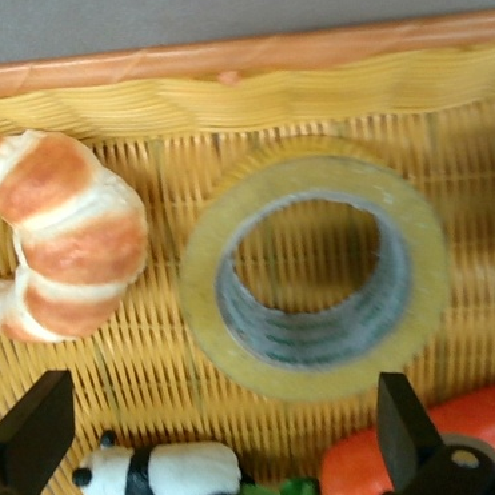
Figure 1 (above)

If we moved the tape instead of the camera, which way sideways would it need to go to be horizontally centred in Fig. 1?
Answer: Left
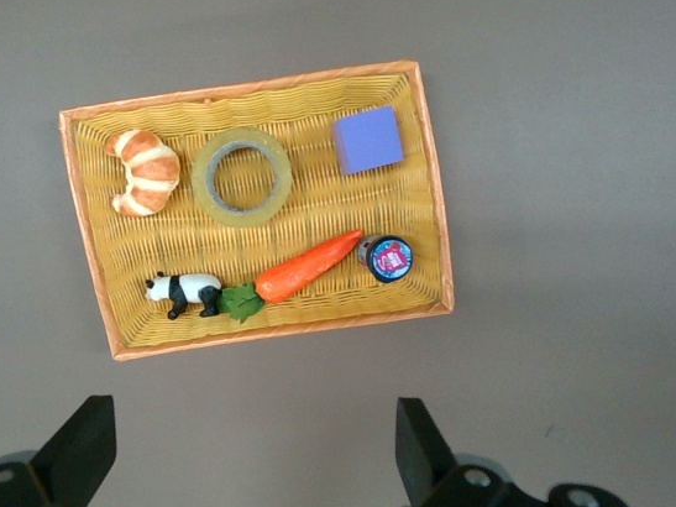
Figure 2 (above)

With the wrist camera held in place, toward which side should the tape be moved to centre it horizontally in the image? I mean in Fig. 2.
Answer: Right
